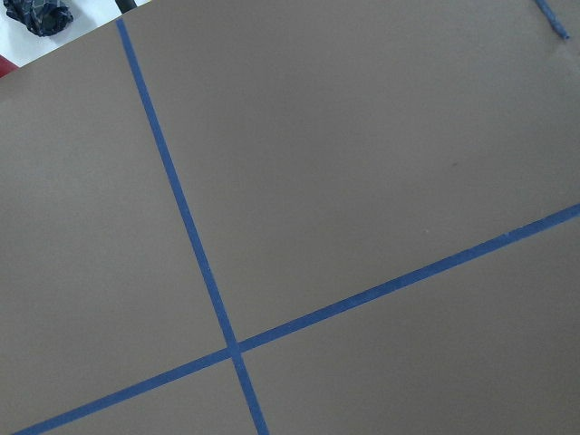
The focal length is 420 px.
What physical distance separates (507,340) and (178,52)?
1.419 ft

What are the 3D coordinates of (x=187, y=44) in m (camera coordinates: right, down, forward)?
(-0.114, -0.193, 0.464)

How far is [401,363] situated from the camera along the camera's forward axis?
36.6 centimetres

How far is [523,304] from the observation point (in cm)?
35.7

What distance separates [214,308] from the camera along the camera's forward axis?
40.4 centimetres

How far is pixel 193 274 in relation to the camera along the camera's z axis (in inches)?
16.28

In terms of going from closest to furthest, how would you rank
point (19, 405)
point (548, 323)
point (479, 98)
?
point (548, 323), point (479, 98), point (19, 405)

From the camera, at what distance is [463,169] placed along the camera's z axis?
1.269 feet

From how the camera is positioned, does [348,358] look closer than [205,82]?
Yes

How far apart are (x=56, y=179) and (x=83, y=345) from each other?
18.2 cm

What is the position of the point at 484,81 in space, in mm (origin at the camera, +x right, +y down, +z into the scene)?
(183, -131, 398)

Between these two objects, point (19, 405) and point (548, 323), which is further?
point (19, 405)

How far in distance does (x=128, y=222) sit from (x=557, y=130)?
42.1cm

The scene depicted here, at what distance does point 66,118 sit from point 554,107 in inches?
19.72

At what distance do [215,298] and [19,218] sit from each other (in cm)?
24.4

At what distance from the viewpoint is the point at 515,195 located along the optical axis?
37.5 centimetres

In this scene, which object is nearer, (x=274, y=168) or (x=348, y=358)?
(x=348, y=358)

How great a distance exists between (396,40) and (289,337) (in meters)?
0.309

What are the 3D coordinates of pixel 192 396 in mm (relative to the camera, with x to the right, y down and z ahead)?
(-91, 164, 393)

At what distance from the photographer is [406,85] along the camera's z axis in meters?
0.411

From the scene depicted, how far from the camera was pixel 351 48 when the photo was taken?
429mm

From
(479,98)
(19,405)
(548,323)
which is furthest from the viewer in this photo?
(19,405)

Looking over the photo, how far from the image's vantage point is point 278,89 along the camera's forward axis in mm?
434
